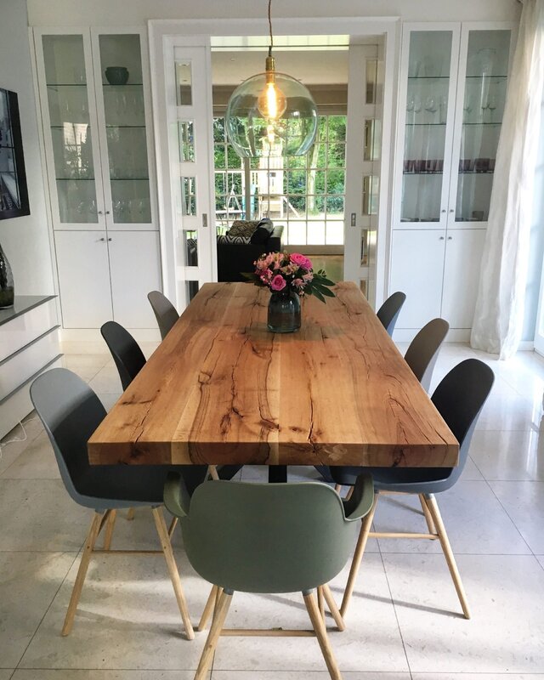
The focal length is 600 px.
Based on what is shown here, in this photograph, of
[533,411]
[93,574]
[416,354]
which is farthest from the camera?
[533,411]

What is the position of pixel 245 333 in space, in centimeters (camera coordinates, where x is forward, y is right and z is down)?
(262, -12, -3)

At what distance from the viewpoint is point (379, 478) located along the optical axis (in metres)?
2.02

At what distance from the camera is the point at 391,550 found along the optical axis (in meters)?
2.42

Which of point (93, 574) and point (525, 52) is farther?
point (525, 52)

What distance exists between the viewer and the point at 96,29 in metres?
4.61

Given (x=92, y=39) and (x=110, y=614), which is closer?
(x=110, y=614)

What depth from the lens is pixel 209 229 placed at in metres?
5.12

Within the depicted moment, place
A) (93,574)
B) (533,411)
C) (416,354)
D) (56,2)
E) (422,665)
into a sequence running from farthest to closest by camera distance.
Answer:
(56,2)
(533,411)
(416,354)
(93,574)
(422,665)

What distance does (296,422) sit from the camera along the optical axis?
1.70m

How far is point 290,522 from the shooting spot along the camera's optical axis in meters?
1.38

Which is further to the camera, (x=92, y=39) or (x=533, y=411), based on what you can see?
(x=92, y=39)

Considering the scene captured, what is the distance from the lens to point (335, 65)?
27.2 ft

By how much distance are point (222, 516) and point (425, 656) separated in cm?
97

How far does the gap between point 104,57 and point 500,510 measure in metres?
4.25

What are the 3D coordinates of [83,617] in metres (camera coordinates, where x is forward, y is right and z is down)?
(2.05, -0.64, 0.94)

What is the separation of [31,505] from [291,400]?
155 cm

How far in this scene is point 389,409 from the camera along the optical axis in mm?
1812

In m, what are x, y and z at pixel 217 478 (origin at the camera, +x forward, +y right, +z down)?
(2.58, -0.23, 0.59)

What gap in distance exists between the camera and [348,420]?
1719mm

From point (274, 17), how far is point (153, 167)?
4.76ft

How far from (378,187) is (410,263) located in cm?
67

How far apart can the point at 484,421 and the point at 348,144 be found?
2.64 meters
